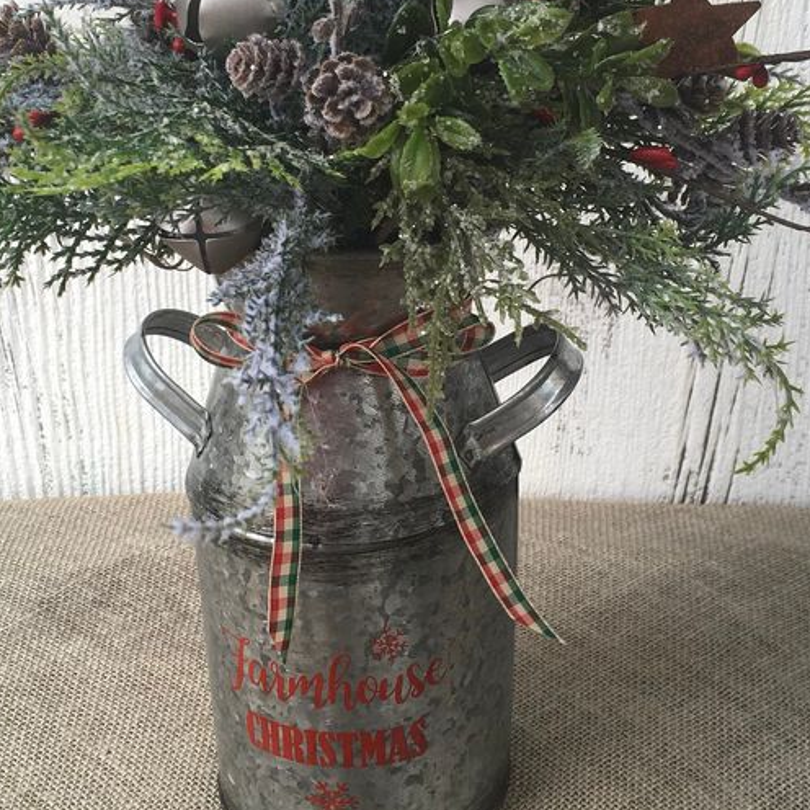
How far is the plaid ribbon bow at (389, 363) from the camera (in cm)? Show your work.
Opposite edges: (193, 319), (283, 658)
Actual size ≈ 20.4 cm
Size in the image = √((283 − 193)² + (658 − 319)²) = 351 px
Focal length ≈ 1190 px
Depth = focal length × actual size / size in the image = 1190 × 20.4 / 351 = 69.2 cm
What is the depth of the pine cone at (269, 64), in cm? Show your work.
Opposite edges: (224, 64), (303, 64)
Actual size ≈ 3.9 cm
Size in the image = 303 − 224 = 79 px
Depth = focal length × actual size / size in the image = 1190 × 3.9 / 79 = 58.7 cm
